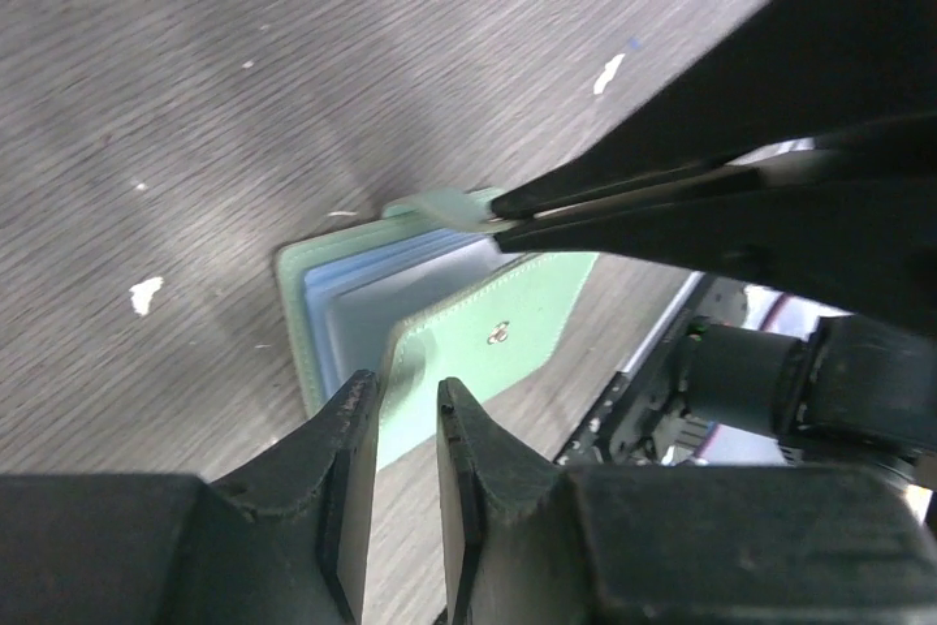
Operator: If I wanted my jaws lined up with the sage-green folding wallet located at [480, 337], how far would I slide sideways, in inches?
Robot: right: 0.9
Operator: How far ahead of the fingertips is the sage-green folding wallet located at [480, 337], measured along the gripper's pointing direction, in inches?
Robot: 0.7
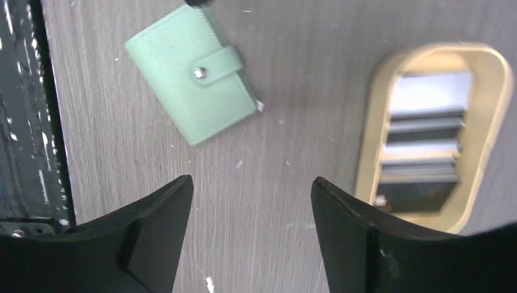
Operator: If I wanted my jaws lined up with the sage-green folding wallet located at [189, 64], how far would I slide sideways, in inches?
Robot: left: 2.0
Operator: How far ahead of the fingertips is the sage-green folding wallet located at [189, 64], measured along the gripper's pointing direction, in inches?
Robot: 4.5
